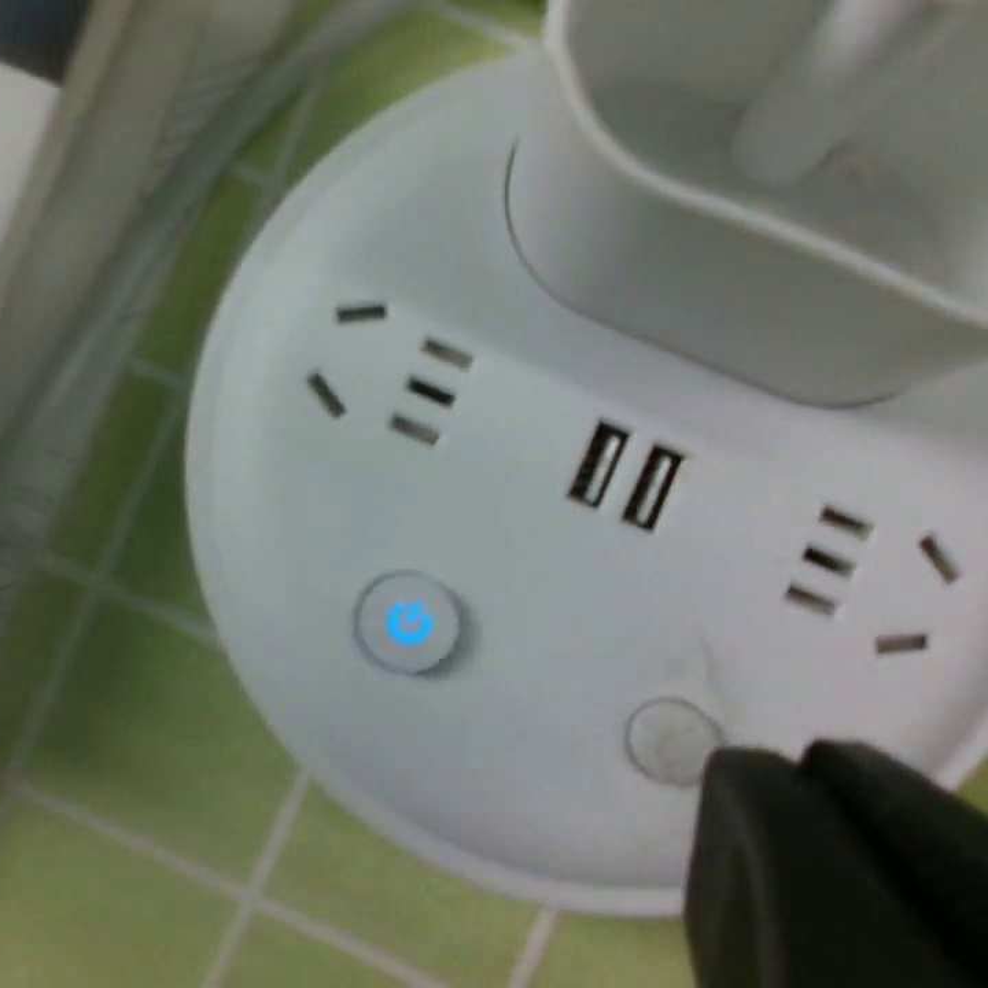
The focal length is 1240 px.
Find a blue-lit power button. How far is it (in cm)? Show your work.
Position in the image: (408, 612)
Endpoints: (356, 622), (459, 622)
Size in the image = 459 - 356 = 103 px
Physical size ≈ 1.5 cm
Depth = focal length * physical size / size in the image = 1240 * 1.5 / 103 = 18.1 cm
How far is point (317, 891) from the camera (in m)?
0.215
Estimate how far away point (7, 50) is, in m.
0.181
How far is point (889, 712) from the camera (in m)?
0.182
